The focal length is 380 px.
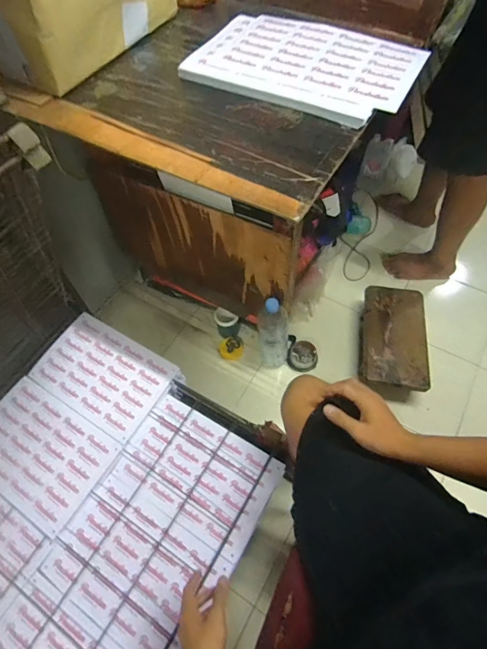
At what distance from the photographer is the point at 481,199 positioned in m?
1.129

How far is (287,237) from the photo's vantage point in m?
0.801

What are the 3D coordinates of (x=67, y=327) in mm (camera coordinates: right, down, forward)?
(-477, 9, 1022)

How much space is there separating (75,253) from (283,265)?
2.317ft

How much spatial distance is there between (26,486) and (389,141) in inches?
61.85

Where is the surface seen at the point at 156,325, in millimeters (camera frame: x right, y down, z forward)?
(-304, 5, 1310)

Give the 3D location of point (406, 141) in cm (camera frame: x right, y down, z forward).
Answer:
(67.7, -76.1, 156.7)

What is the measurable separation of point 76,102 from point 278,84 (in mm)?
338

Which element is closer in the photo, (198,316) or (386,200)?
(198,316)

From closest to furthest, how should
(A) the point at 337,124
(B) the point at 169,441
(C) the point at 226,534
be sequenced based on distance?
(A) the point at 337,124
(C) the point at 226,534
(B) the point at 169,441

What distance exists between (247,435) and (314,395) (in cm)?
27.0

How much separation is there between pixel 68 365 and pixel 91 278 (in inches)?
16.55

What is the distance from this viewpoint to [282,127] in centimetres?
57.1

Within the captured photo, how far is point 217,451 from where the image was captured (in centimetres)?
84.3

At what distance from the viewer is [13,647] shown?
0.685 m

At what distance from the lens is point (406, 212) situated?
1.479 meters

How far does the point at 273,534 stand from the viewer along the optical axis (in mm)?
939

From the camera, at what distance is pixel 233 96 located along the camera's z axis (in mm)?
610

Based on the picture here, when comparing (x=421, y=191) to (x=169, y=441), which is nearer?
(x=169, y=441)

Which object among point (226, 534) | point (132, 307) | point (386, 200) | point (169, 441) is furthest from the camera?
point (386, 200)

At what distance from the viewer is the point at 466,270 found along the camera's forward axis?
1.430 metres

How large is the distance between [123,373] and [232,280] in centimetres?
39.1

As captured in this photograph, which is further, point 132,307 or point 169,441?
point 132,307
